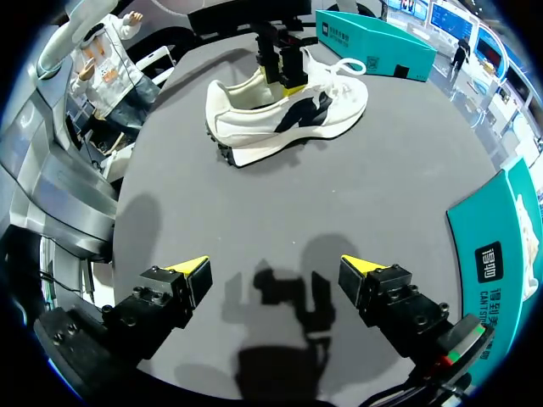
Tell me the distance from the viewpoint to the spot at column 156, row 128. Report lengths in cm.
about 36.3 centimeters

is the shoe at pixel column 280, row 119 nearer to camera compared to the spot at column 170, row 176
yes

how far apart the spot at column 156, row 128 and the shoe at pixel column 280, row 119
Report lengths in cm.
about 34.4 centimeters

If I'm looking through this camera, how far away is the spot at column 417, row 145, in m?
about 0.253 meters

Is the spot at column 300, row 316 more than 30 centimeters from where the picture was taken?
no

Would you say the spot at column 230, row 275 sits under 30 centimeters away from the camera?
yes

